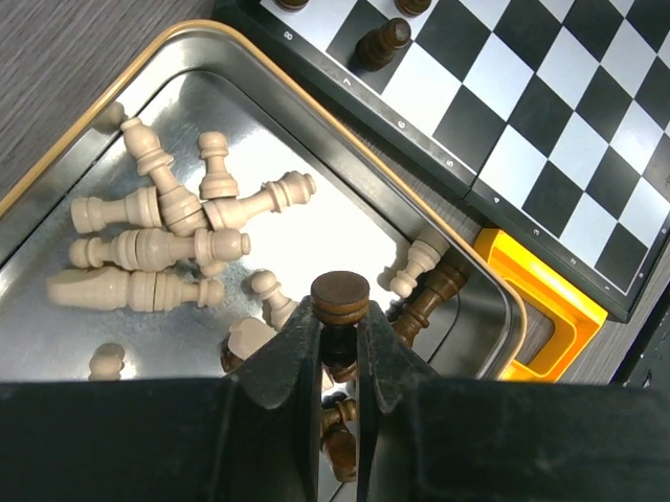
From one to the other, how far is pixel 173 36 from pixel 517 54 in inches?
6.74

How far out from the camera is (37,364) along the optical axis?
183mm

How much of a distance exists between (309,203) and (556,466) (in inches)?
7.48

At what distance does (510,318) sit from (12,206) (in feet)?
0.629

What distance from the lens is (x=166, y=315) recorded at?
0.650 ft

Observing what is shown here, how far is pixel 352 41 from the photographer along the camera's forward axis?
20.2cm

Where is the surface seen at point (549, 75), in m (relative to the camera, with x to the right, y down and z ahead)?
(0.113, -0.093, 0.236)

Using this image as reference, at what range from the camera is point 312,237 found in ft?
0.710

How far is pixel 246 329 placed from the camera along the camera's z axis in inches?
7.01

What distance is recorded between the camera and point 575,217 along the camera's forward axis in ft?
0.820

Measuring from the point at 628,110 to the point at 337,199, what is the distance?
0.181 metres

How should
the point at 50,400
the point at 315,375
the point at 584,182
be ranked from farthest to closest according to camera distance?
the point at 584,182, the point at 315,375, the point at 50,400

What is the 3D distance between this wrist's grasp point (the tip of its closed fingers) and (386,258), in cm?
8.5

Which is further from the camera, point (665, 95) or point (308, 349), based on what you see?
point (665, 95)

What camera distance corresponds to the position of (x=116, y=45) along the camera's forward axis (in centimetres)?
18.7

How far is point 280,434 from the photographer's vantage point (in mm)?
49

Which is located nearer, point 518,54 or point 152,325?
point 152,325

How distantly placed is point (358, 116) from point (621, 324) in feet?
0.733

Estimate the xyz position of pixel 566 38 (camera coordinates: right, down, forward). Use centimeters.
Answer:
(12.4, -11.4, 23.8)

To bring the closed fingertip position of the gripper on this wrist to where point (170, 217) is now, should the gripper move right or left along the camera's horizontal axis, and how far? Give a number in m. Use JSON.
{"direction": "left", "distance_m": 0.065}

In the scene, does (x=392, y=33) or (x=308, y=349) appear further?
(x=392, y=33)

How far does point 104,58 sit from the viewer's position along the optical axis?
0.608 ft

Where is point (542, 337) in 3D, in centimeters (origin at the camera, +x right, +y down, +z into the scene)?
(12.5, 5.2, 26.9)

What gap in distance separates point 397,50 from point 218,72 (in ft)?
0.253

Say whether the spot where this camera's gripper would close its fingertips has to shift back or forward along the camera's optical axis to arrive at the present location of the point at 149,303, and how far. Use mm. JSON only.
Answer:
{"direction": "forward", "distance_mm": 30}

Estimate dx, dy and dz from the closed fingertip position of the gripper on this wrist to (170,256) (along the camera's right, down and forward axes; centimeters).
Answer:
(-6.4, -1.6, 2.7)

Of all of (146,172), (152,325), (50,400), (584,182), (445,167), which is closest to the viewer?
(50,400)
